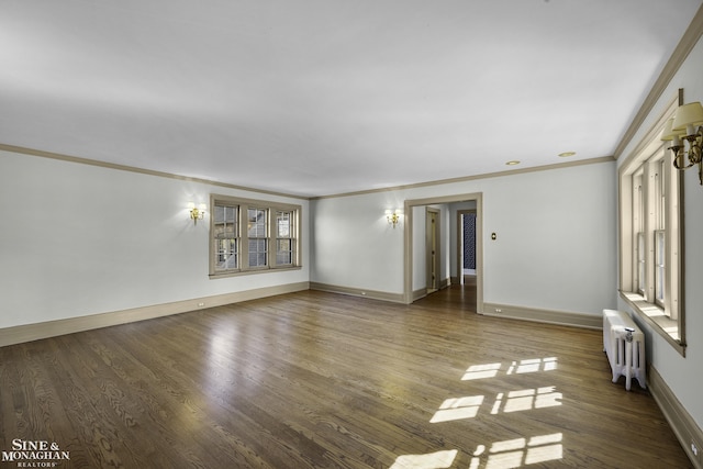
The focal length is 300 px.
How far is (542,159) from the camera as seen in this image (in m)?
4.41

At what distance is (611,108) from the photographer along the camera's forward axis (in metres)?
2.72

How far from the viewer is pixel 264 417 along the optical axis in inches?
88.7

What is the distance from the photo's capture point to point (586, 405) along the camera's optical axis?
94.7 inches

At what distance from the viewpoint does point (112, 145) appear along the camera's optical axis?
3811 mm

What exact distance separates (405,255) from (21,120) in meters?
5.77

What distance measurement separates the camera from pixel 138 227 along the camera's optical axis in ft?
16.3

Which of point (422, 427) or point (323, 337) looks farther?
point (323, 337)

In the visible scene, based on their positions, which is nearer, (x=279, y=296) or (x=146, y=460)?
(x=146, y=460)

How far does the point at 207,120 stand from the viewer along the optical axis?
2971 millimetres

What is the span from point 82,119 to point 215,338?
9.45 feet

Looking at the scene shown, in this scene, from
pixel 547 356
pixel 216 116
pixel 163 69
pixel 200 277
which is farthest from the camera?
pixel 200 277

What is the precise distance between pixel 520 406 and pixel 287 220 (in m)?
6.41

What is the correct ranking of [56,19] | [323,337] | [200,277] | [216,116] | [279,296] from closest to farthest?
[56,19] → [216,116] → [323,337] → [200,277] → [279,296]

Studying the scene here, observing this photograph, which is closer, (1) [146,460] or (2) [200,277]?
(1) [146,460]

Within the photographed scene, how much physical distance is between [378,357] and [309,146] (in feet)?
8.71

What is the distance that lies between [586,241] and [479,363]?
2.71 metres

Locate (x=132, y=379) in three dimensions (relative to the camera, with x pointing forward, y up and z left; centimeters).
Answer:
(288, -138, 209)

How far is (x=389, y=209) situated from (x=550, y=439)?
4.98 meters

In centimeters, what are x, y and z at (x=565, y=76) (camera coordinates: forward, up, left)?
(218, 114, -154)

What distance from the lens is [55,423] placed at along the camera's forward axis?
2203 mm

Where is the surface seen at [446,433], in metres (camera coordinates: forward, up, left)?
(2.07, -1.36, -0.65)

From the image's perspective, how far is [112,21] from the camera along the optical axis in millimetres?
1620
